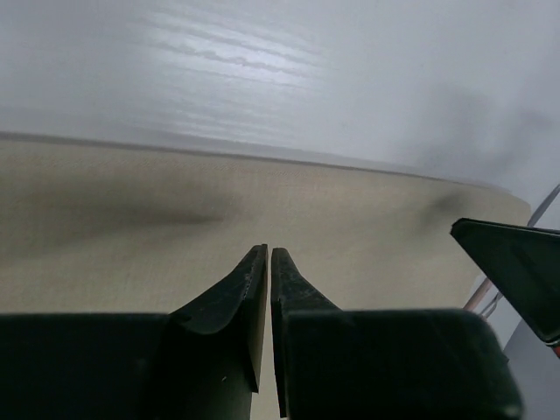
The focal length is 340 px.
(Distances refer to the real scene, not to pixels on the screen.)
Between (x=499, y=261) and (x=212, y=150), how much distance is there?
18.5 cm

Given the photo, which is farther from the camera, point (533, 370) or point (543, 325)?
point (533, 370)

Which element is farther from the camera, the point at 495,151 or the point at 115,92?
the point at 495,151

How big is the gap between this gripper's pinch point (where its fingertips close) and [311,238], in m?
0.079

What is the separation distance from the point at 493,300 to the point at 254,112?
507mm

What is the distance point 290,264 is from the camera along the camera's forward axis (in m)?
0.116

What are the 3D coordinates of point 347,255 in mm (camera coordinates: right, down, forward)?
(49, 30, 254)

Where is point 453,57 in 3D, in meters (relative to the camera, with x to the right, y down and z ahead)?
(0.115, -0.106, 0.227)

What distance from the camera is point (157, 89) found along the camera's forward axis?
0.140 metres

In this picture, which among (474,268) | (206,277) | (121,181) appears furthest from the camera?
(474,268)

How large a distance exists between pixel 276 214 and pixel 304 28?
98 millimetres

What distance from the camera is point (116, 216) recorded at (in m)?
0.154

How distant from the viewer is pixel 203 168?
0.164m

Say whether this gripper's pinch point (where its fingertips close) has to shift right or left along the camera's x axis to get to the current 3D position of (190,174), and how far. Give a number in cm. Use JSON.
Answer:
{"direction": "left", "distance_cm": 3.8}

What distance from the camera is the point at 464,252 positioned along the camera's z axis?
0.373 metres

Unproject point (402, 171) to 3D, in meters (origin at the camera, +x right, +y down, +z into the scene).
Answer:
(0.088, -0.031, 0.250)

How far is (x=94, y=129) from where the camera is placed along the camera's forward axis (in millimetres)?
133

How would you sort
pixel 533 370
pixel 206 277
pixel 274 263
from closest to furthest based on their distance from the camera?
pixel 274 263
pixel 206 277
pixel 533 370

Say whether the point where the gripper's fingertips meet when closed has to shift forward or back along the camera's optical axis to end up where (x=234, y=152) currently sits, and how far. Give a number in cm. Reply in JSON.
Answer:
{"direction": "forward", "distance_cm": 2.2}

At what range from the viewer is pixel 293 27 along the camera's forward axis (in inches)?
6.27

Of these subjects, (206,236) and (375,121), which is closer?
(206,236)

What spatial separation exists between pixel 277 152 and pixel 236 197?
0.108ft

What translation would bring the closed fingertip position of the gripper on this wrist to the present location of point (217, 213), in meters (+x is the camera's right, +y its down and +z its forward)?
(-0.028, -0.017, 0.030)

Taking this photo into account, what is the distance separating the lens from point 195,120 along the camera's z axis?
0.505ft

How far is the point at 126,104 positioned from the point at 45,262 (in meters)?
0.076

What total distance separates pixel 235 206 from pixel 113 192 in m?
0.060

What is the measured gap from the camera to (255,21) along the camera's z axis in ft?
0.488
